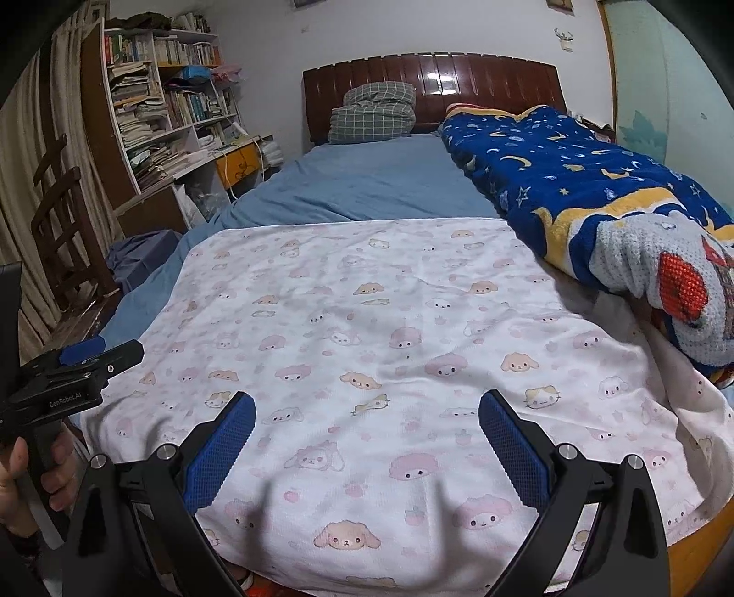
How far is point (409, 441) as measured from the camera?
0.183 metres

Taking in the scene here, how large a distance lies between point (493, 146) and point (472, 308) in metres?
0.586

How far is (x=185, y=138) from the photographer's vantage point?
3.975ft

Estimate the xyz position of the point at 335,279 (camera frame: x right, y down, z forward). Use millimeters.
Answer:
(-42, -48, 380)

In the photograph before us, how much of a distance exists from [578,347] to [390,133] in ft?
4.833

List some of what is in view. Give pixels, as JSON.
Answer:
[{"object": "bed stand crowded bookshelves", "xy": [155, 106]}]

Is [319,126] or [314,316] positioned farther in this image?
[319,126]

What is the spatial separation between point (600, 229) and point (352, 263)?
32.9cm

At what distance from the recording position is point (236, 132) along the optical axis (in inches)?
59.15

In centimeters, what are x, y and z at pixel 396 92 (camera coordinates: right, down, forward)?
(17.7, -131.6, 128.7)

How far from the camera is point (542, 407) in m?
0.190

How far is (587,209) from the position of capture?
0.286 meters

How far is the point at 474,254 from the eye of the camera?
390 mm

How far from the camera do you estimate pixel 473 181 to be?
66.4 cm

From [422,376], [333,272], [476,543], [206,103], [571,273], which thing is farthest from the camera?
[206,103]

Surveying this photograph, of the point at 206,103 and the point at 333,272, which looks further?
the point at 206,103

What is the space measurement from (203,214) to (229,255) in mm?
984

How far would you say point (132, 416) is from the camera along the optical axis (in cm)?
21.5
